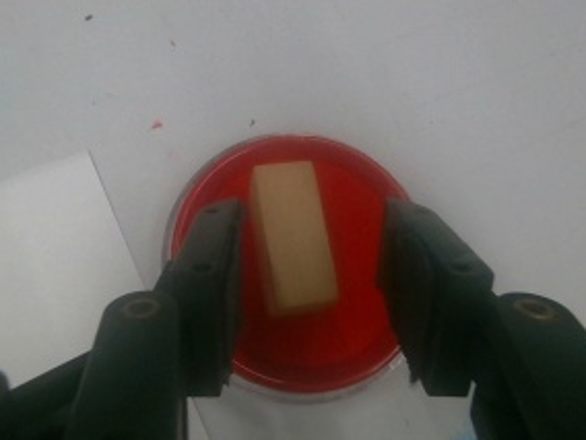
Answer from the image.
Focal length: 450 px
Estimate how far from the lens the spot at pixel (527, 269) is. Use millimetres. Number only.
157
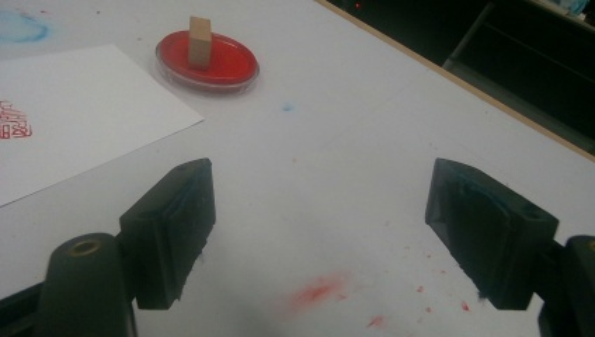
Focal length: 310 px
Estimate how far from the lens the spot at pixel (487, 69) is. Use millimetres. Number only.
1463
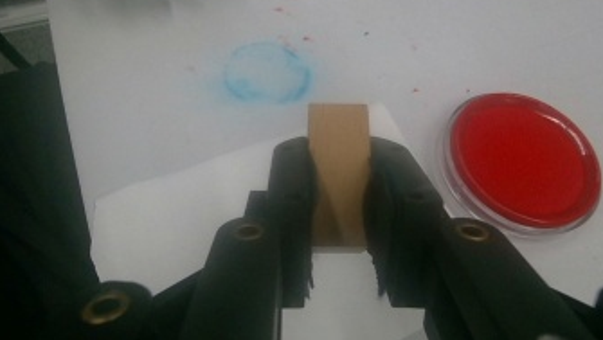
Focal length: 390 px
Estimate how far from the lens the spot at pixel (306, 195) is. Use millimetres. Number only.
80
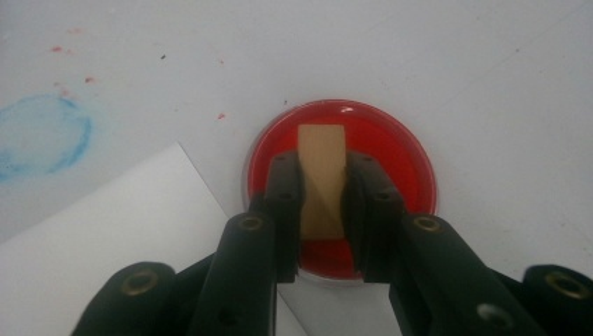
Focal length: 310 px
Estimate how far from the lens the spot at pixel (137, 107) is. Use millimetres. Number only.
149
